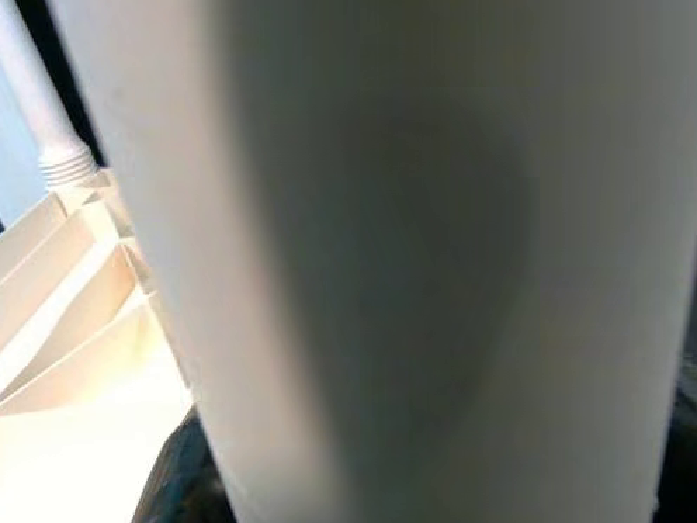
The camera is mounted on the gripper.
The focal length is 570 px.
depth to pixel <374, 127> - 4.3 centimetres
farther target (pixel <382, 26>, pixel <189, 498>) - Pixel <189, 498>
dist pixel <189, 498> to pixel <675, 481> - 5.5 centimetres
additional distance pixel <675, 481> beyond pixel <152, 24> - 2.0 centimetres
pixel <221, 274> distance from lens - 5.2 centimetres
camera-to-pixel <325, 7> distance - 4.0 centimetres
